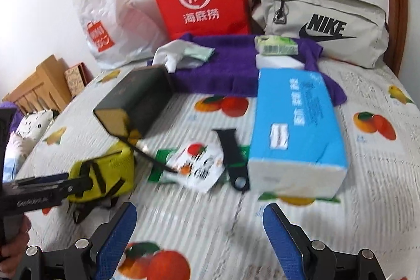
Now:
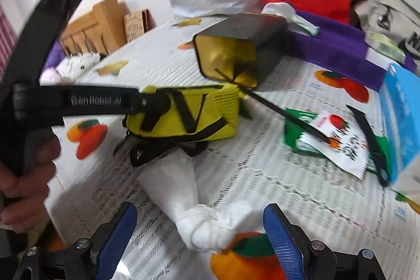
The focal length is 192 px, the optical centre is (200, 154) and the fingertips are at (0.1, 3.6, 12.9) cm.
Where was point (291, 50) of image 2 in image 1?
[177, 88]
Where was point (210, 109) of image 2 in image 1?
[112, 175]
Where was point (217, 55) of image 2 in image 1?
[111, 121]
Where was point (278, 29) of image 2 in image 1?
[153, 82]
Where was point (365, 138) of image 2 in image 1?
[222, 155]
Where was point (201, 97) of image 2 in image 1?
[108, 165]
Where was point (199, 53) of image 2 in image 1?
[102, 122]
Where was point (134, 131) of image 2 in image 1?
[72, 200]
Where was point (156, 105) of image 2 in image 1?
[80, 181]
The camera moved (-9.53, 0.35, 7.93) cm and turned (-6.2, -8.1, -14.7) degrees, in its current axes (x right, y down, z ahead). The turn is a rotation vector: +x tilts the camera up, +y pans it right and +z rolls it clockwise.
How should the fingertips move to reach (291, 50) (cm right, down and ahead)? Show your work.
In image 1: (177, 88)
Lens distortion: too large to triangulate
Estimated depth ≈ 23.2 cm
Right of the camera ≈ 13.6 cm
Down from the camera ≈ -15.4 cm
Offset = (right, down, depth) − fingertips = (13.6, -15.4, 23.2) − (0.1, 3.6, 12.9) = (13.5, -19.0, 10.3) cm
Between the fingers? no
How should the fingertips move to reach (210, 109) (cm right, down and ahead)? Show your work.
In image 1: (112, 175)
Lens distortion: too large to triangulate
Estimated depth ≈ 15.9 cm
Right of the camera = (x − centre x) × depth ÷ focal length = (210 − 200) × 15.9 ÷ 192 = 0.8 cm
Down from the camera = (y − centre y) × depth ÷ focal length = (109 − 154) × 15.9 ÷ 192 = -3.7 cm
Offset = (right, down, depth) − fingertips = (0.8, -3.7, 15.9) − (0.1, 3.6, 12.9) = (0.7, -7.3, 3.0) cm
Between the fingers? no
